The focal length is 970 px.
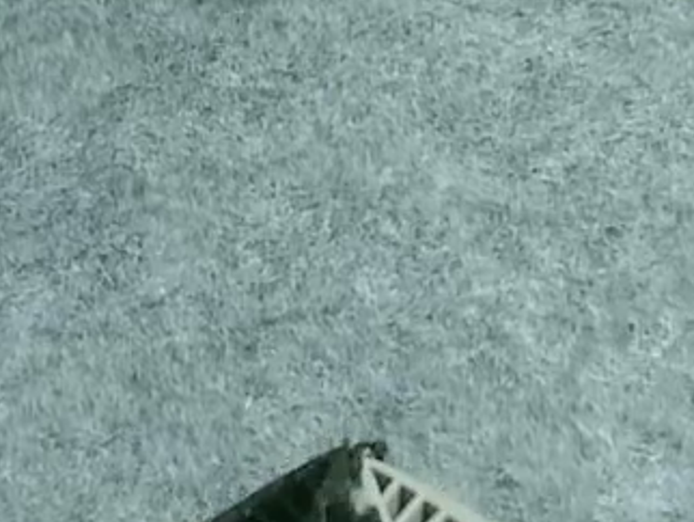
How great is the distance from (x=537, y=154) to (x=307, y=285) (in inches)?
2.18

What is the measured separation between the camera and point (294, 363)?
0.201 m

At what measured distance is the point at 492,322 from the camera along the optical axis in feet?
0.631

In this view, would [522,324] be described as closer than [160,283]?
Yes

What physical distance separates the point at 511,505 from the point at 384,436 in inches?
1.11

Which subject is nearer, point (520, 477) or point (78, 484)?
point (520, 477)

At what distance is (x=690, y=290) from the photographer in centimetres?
18.5

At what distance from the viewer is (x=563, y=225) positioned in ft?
0.641

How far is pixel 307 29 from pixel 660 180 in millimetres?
87

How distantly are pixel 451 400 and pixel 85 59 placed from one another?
0.122 m

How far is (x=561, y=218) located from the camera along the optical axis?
0.196m

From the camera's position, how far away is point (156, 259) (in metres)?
0.216

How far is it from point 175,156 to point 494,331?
0.276 feet

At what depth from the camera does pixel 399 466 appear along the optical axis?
0.616ft

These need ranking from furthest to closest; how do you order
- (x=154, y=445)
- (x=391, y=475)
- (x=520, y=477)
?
(x=154, y=445), (x=520, y=477), (x=391, y=475)

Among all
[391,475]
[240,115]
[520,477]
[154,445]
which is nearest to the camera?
[391,475]

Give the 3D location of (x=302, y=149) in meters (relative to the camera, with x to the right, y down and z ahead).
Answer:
(-0.010, -0.024, 0.216)

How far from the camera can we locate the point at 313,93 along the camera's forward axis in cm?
22.0

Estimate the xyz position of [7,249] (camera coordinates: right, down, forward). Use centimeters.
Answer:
(-7.8, -0.3, 22.7)

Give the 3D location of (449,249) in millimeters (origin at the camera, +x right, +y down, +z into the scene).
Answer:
(21, -2, 200)

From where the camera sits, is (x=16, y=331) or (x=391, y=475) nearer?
(x=391, y=475)

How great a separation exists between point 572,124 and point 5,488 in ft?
0.465

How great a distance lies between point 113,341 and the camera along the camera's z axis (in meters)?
0.213
